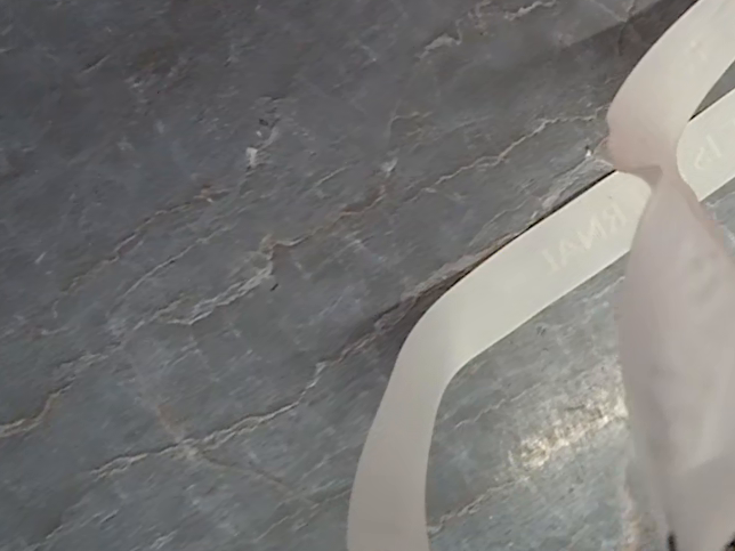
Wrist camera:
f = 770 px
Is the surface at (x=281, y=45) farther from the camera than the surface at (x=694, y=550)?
Yes.
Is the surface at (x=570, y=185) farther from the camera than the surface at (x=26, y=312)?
No.
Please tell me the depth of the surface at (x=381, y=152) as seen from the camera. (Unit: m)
~0.278 m.
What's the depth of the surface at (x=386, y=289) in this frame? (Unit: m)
~0.287 m.
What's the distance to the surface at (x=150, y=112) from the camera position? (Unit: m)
~0.291 m.
